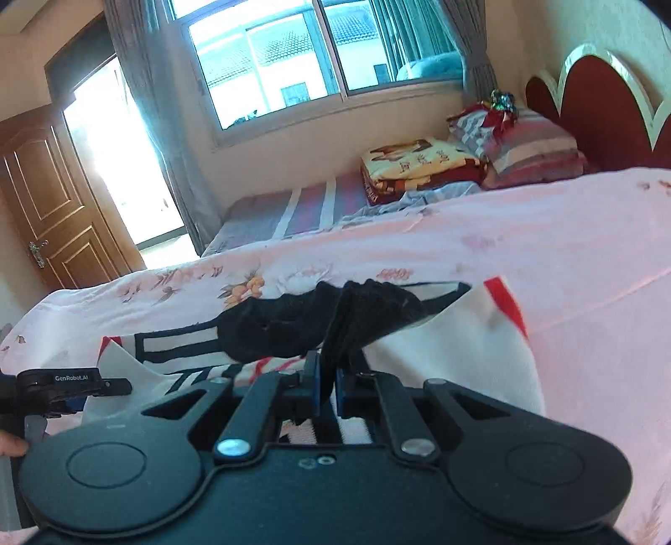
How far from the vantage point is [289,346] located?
0.968 ft

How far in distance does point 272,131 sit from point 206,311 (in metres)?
1.582

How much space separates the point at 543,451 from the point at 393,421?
36mm

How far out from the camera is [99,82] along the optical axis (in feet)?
6.849

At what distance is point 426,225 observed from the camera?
0.413m

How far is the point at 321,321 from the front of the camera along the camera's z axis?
1.012ft

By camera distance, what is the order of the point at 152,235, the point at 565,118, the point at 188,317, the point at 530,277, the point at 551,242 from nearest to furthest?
the point at 530,277, the point at 551,242, the point at 188,317, the point at 565,118, the point at 152,235

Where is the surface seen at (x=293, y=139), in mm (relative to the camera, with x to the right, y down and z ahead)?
(-210, -851, 1679)

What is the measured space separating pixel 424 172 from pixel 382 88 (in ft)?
2.665

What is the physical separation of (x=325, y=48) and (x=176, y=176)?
1.188 m

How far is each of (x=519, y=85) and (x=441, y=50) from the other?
145.9 cm

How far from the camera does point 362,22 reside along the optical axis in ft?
7.349

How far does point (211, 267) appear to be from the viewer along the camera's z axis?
1.578 ft

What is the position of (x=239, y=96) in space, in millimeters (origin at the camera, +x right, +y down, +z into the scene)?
(-586, -1226, 1705)

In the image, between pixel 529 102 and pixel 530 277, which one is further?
pixel 529 102

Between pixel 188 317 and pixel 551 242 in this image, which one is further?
pixel 188 317

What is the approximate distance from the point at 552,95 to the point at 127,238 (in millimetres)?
3194

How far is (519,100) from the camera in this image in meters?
1.305

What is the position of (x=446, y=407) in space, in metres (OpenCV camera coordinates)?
(0.030, 0.031, 0.072)

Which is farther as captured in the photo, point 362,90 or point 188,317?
point 362,90

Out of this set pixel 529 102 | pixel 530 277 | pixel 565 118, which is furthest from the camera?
pixel 529 102

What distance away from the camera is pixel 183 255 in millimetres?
2717

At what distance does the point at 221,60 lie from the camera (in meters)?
1.526
